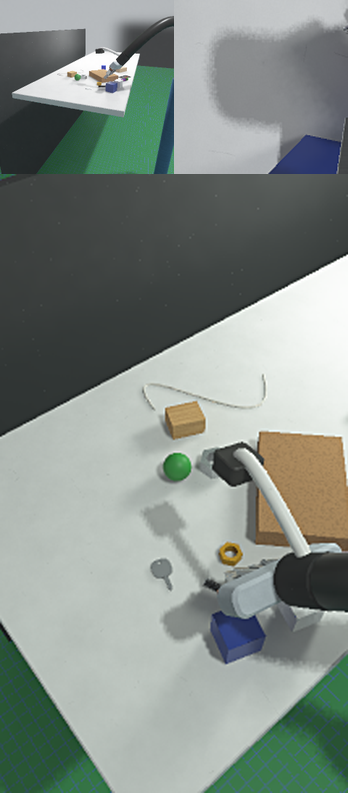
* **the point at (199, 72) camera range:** 21.2 cm
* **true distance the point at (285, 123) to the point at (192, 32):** 5.8 cm
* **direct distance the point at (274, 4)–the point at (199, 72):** 4.9 cm
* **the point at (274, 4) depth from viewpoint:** 18.9 cm
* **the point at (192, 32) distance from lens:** 20.8 cm
